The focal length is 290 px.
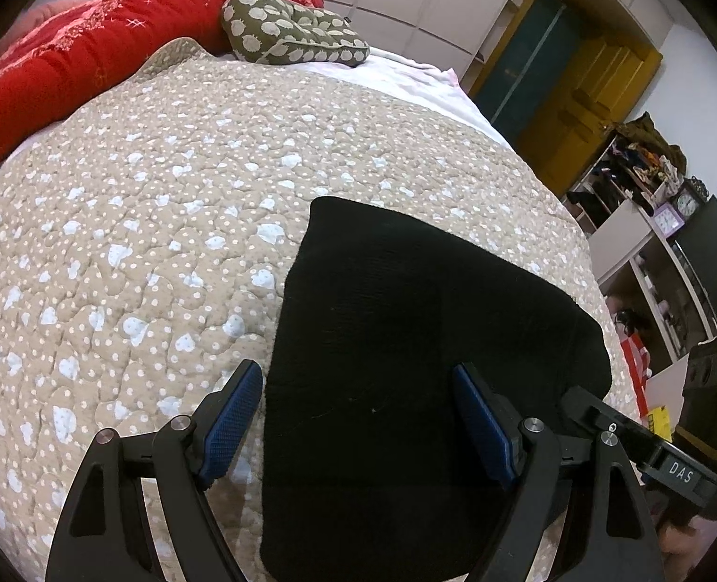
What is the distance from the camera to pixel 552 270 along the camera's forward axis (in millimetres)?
284

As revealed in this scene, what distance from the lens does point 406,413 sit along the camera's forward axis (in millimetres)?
110

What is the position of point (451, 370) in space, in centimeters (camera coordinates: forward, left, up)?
(12.3, -4.2, -3.6)

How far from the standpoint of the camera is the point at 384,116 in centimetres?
37.2

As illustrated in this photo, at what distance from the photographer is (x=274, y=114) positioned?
0.874 ft

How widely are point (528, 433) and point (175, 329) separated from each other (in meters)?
0.148

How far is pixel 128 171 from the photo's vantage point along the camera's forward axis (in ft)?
0.538

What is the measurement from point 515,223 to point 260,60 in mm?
526

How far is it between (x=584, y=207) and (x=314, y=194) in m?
2.290

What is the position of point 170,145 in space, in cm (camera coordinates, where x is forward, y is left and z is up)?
(19.7, 16.9, 13.2)

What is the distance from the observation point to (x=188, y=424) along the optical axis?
0.221ft

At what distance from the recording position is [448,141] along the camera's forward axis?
0.410 m

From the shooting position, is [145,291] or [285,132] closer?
[145,291]

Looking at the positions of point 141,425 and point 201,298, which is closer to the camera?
point 141,425

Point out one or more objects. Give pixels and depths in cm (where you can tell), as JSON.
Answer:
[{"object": "folded black pants", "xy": [407, 363], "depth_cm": 12.1}, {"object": "red blanket", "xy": [63, 66]}, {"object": "patterned pillow", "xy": [290, 33]}]

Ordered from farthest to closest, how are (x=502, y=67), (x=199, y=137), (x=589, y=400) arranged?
(x=502, y=67) → (x=199, y=137) → (x=589, y=400)

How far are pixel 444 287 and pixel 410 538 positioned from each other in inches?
4.57

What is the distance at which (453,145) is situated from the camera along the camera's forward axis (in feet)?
1.303
